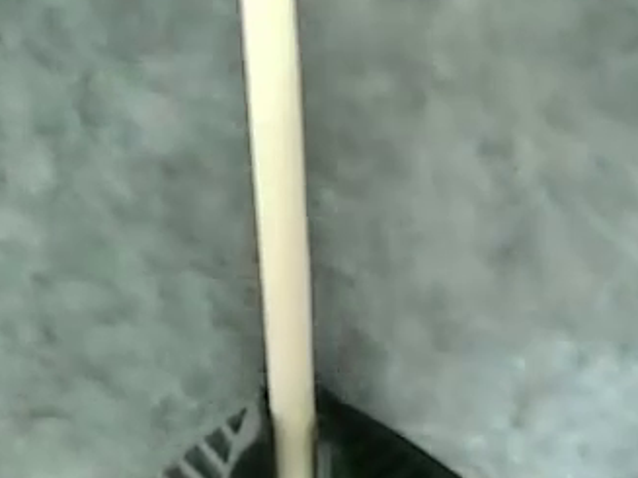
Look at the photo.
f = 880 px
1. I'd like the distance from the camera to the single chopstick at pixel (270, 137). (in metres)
0.105
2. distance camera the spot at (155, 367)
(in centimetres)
11.6
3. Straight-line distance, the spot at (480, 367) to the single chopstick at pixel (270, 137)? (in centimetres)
4.0
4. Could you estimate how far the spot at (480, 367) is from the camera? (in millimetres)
112
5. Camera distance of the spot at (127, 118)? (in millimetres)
106
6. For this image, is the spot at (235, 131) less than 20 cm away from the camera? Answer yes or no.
yes
